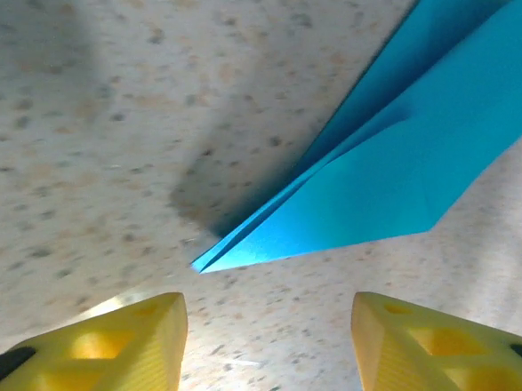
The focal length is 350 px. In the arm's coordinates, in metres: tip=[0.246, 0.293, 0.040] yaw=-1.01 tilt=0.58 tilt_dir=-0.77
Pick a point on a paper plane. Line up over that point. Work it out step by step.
Paper plane: at (405, 169)
Where the gripper would land: (232, 271)
Gap right in the image ≈ 0.079 m
Gap up in the image ≈ 0.021 m
Image right, in the arm's axes = (cos(yaw), sin(yaw)) = (cos(-1.01), sin(-1.01)) = (0.532, -0.847)
Image up, in the arm's axes = (-sin(yaw), cos(yaw)) = (0.847, 0.532)
Move = gap right · image right + gap up · image up = 0.079 · (0.532, -0.847) + 0.021 · (0.847, 0.532) = (0.060, -0.056) m
Goal = tip + move = (0.246, 0.293) + (0.060, -0.056) = (0.306, 0.237) m
Distance to move = √(0.060² + (-0.056)²) = 0.082 m
Lined up before the move (within 0.02 m)? 0.082 ≥ 0.02, so no
